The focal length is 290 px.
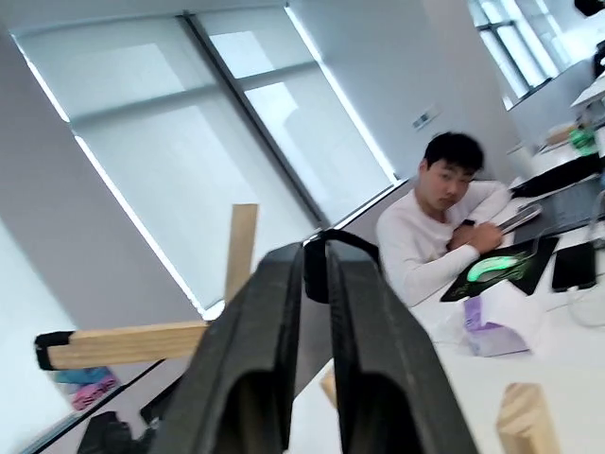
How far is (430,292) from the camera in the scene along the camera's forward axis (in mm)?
880

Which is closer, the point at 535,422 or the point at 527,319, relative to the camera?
the point at 535,422

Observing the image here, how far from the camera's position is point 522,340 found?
1.594ft

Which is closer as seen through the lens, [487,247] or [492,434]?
[492,434]

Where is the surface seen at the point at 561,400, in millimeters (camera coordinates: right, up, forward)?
(340, -214, 379)

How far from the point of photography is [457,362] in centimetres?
56.1

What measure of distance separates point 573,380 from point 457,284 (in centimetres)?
45.8

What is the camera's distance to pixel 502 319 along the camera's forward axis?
50.3cm

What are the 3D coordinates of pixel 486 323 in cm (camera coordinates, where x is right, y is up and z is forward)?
(32.0, -14.7, 51.4)

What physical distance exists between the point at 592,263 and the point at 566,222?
0.25m

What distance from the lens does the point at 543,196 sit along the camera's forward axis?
3.459 feet

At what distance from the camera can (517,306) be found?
529mm

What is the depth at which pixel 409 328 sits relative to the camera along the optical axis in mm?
63

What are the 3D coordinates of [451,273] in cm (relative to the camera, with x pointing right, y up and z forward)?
(44.1, -10.2, 87.9)

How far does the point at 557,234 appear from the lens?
2.511 feet

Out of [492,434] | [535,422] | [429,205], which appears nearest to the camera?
[535,422]

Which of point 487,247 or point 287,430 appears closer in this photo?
point 287,430

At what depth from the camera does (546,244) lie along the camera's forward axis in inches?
29.66

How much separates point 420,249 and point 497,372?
58.9 cm

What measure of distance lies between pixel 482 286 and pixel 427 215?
41.9 cm

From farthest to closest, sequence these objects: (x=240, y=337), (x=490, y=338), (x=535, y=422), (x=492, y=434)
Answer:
(x=490, y=338) > (x=492, y=434) > (x=535, y=422) > (x=240, y=337)

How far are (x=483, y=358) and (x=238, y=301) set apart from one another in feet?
2.00

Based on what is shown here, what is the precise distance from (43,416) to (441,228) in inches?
77.29
